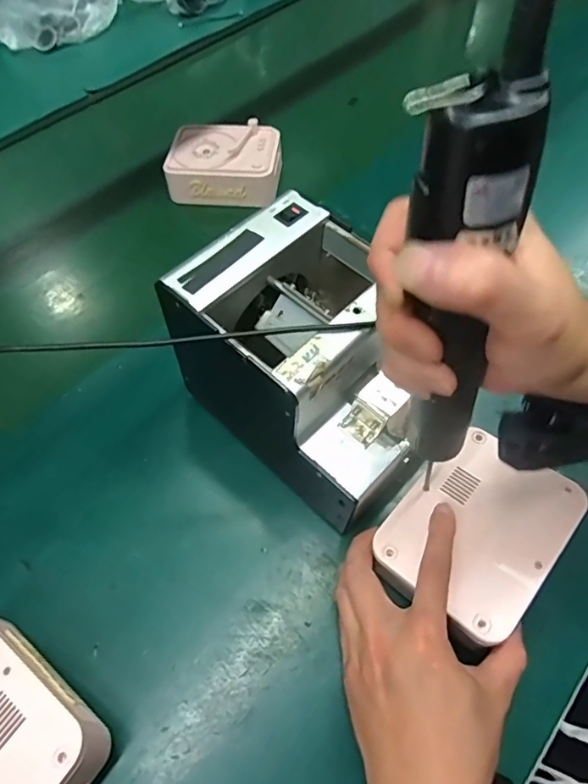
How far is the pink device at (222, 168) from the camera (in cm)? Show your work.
Edge pixels: (164, 163), (282, 163)
Physical span ≈ 14.0 cm
Span in the image = 282 - 164 = 118 px
Focal length ≈ 510 px
Distance from the camera = focal length · physical span / span in the image = 510 · 14.0 / 118 = 60.5 cm
